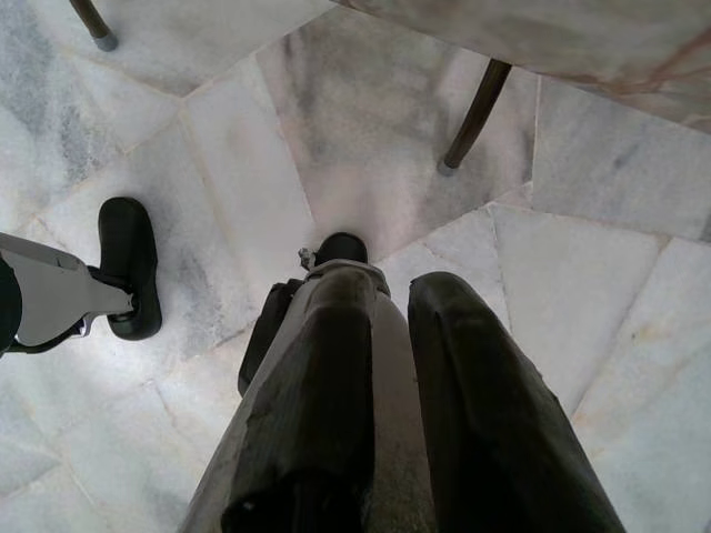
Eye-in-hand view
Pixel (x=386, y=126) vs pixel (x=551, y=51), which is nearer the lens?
Pixel (x=551, y=51)
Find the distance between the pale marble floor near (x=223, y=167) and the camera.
60.7 cm
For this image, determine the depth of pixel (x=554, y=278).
61.9 cm
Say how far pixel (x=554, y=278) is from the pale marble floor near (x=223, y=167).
48.5 cm
